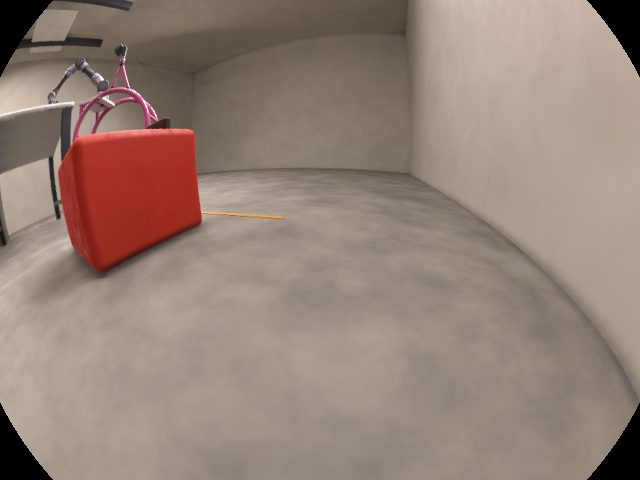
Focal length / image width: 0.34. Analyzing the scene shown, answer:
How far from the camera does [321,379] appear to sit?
198 mm

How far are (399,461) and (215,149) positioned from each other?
258.13 inches

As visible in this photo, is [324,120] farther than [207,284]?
Yes

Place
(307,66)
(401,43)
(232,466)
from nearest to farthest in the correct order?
(232,466)
(401,43)
(307,66)

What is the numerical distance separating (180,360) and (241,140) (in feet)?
18.926

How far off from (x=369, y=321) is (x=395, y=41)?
5.428m

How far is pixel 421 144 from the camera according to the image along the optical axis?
259.7cm

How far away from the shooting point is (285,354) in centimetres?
23.1

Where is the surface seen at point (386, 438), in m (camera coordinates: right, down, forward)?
(0.059, 0.177, 0.129)

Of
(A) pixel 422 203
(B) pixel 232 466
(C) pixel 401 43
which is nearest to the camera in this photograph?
(B) pixel 232 466

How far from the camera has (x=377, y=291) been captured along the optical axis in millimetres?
354

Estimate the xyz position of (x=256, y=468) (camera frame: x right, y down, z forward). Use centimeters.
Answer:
(-5.2, 18.8, 10.0)

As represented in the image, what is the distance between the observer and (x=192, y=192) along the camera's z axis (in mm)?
622

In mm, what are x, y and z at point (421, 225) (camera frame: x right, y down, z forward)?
(360, -51, 709)

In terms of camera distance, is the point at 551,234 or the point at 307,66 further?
the point at 307,66

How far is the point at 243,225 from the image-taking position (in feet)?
2.293

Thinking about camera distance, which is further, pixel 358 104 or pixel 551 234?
pixel 358 104

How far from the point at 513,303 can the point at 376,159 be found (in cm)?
442.2

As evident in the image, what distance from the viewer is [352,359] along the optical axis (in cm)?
22.4

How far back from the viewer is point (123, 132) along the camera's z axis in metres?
0.339

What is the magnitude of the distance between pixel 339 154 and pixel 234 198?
371.7cm

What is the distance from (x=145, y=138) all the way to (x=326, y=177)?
2.048 m

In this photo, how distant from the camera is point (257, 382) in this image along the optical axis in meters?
0.190
